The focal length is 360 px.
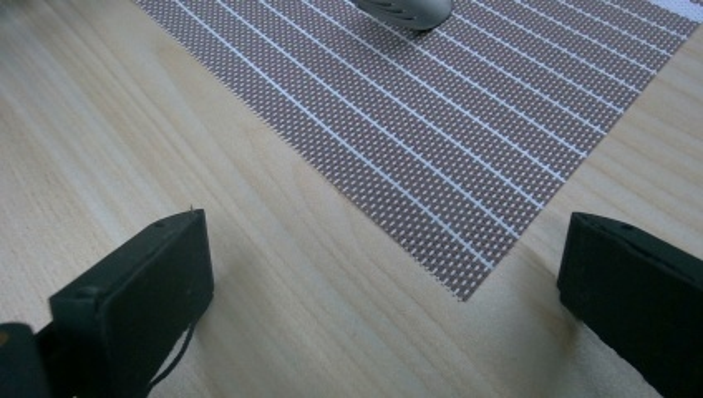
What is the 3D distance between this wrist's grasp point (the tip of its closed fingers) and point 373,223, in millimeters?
7

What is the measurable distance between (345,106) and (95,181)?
3.30 inches

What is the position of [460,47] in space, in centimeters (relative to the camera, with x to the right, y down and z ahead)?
(4.2, -5.8, 13.7)

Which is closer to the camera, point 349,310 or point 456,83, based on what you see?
point 349,310

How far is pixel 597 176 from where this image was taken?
0.366 feet

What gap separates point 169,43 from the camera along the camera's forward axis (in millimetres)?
140

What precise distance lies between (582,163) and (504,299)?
0.053m

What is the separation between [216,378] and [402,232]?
0.061 m

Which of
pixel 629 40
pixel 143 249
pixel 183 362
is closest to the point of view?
pixel 143 249

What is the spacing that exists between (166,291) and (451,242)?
73 mm

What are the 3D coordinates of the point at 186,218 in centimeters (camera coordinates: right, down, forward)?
(-3.5, 0.4, 7.6)

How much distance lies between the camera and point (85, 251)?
4.04 inches

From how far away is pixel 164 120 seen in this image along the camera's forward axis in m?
0.123

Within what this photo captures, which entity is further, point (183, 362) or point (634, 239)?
point (183, 362)

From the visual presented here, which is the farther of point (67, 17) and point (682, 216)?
point (67, 17)

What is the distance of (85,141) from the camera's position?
4.71 inches

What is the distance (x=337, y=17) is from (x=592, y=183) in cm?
11.1

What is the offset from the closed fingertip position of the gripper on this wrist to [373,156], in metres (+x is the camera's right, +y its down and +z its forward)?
(-0.001, -0.020, 0.003)

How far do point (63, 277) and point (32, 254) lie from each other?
13 mm

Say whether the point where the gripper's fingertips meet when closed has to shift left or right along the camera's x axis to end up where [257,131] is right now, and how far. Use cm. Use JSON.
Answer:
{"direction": "left", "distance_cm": 4.0}

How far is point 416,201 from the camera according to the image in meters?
0.108

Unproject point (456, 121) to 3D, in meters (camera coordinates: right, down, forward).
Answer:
(0.036, -0.026, 0.121)

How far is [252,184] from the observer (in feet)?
0.366

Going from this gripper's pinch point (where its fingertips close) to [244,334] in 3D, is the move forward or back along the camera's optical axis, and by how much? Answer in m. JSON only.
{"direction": "back", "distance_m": 0.020}

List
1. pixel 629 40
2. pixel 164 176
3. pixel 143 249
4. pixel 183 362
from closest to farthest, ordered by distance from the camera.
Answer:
1. pixel 143 249
2. pixel 183 362
3. pixel 164 176
4. pixel 629 40

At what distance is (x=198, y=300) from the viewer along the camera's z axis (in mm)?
79

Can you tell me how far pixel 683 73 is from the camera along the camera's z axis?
130mm
